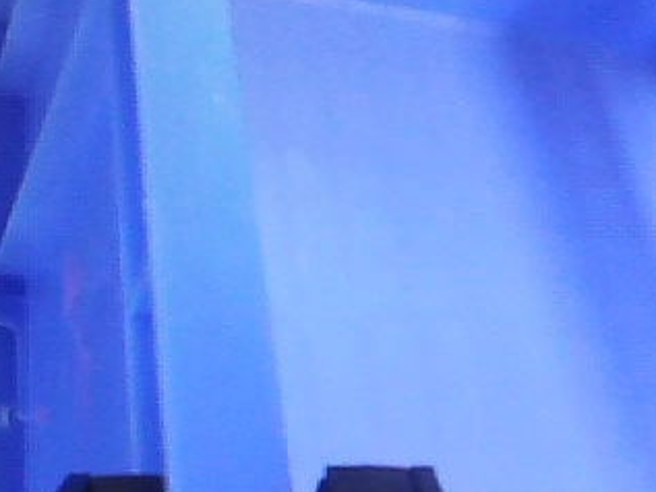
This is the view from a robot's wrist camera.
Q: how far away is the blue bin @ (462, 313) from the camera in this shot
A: It's about 0.325 meters away.
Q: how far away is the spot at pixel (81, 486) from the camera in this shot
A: It's about 0.105 meters away.
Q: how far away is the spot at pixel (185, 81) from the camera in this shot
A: It's about 0.140 meters away.
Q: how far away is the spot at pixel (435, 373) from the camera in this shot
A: It's about 0.313 meters away.
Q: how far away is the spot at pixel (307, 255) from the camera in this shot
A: It's about 0.328 meters away.
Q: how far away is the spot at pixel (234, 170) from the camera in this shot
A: It's about 0.133 meters away.
